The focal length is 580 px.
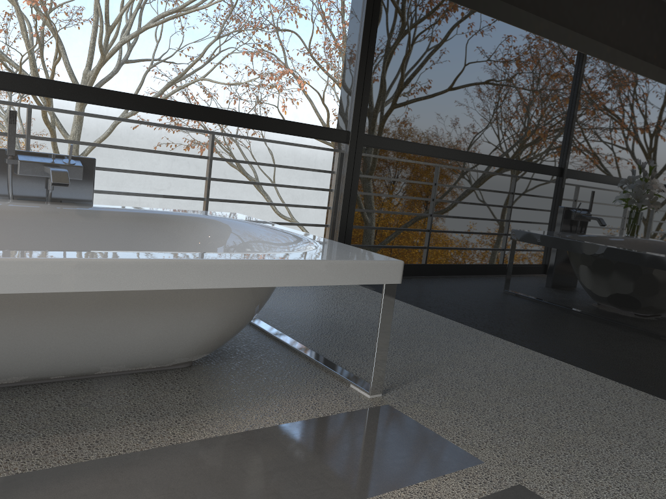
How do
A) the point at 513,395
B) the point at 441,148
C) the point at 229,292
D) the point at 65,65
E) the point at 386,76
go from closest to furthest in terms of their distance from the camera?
the point at 229,292 → the point at 513,395 → the point at 441,148 → the point at 386,76 → the point at 65,65

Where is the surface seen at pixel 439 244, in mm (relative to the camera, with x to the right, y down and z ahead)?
(649, 5, 3497)

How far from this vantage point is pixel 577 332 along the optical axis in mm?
2759

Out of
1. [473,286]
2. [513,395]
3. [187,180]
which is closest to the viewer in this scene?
[513,395]

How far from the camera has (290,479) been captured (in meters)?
1.47

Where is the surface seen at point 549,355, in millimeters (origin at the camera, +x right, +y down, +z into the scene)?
(1082, 559, 2878)

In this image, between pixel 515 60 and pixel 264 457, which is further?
pixel 515 60

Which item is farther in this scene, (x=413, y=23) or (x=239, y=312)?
(x=413, y=23)

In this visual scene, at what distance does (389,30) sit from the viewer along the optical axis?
3921 millimetres

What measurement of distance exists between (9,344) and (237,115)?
231cm

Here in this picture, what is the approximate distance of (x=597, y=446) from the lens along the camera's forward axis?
1893 mm

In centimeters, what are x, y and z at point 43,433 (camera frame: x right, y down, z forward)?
(-78, 51, 155)

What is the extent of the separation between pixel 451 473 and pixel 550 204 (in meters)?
1.72

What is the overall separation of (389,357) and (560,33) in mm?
1813

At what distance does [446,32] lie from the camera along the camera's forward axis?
3.49 m

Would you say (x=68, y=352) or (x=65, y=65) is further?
(x=65, y=65)

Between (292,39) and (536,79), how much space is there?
3396 millimetres

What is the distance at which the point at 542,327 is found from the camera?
2.92m

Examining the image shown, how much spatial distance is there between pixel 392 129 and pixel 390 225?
64 cm

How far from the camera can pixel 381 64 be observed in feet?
13.1

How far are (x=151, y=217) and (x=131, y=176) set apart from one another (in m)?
2.35

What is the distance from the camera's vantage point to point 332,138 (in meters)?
4.08

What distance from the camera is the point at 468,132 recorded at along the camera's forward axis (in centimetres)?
333
